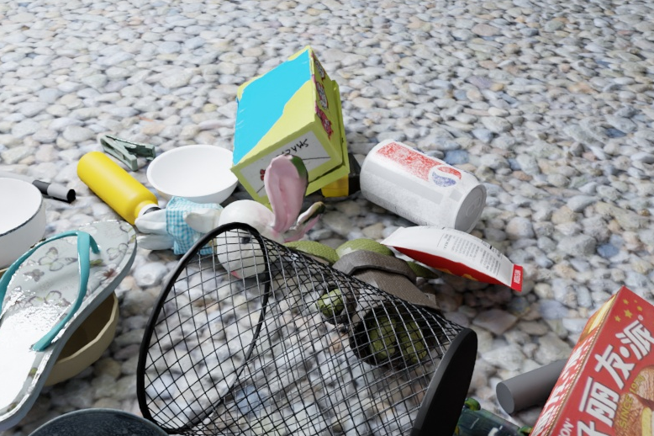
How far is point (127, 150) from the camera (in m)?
0.976
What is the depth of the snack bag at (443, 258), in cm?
80.3
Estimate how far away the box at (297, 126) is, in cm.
94.5
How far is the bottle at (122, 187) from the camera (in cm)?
89.7
